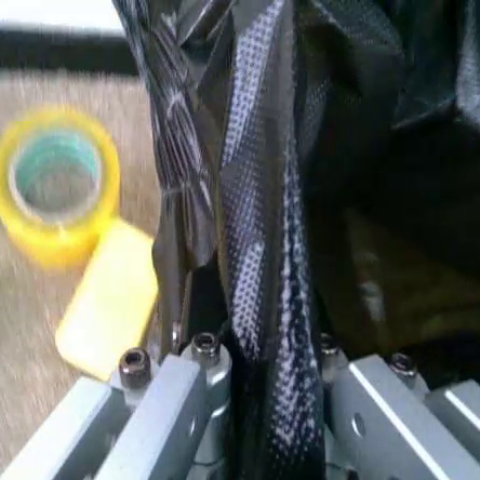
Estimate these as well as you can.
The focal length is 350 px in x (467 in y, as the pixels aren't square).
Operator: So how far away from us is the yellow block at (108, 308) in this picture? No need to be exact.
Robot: 31 cm
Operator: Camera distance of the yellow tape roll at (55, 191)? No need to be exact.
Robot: 37 cm
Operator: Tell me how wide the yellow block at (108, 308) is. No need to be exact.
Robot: 7 cm
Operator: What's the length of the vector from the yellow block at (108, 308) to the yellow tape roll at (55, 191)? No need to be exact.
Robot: 13 cm
